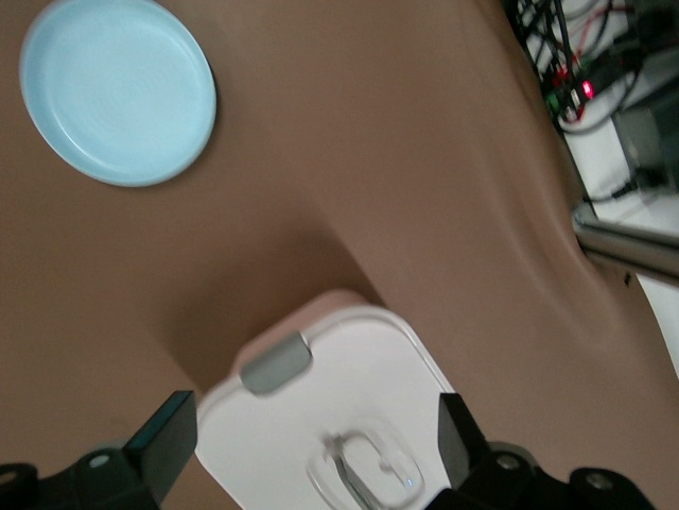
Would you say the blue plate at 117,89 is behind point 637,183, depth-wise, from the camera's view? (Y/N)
N.
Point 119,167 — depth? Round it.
Around 44 centimeters.
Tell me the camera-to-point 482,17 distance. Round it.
Around 47 centimeters.
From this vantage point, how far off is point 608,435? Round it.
Around 65 centimeters.
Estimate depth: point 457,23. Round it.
Around 46 centimeters.
